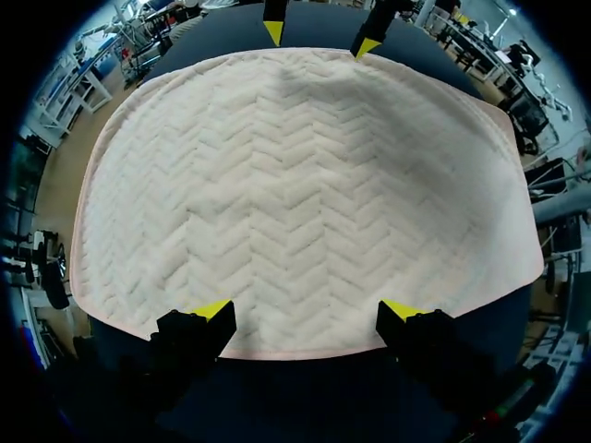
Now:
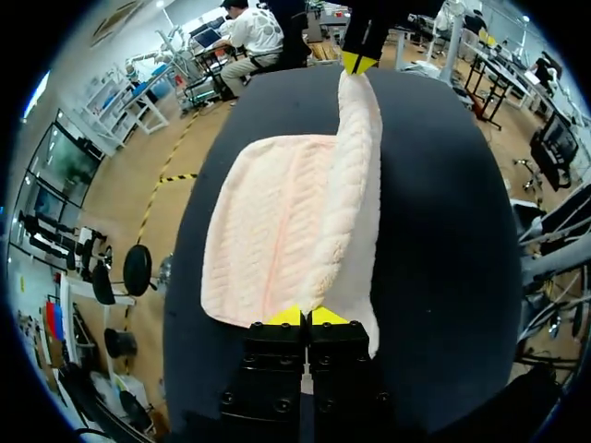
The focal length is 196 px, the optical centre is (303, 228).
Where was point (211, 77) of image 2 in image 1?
[158, 42]
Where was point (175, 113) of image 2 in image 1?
[119, 86]
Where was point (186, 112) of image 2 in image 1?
[131, 82]
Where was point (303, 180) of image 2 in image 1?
[270, 67]
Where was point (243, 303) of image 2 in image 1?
[176, 251]
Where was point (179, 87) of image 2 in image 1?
[125, 60]
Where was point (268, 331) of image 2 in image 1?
on the gripper
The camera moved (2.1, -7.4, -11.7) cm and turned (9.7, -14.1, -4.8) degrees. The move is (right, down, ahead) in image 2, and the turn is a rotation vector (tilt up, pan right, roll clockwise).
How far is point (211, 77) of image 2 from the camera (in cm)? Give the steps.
Same point in image 1: (158, 42)
Lens distortion: too large to triangulate
Depth ≈ 148.5 cm
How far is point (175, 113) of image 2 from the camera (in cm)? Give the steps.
Same point in image 1: (119, 86)
Lens distortion: too large to triangulate
Depth ≈ 189.8 cm
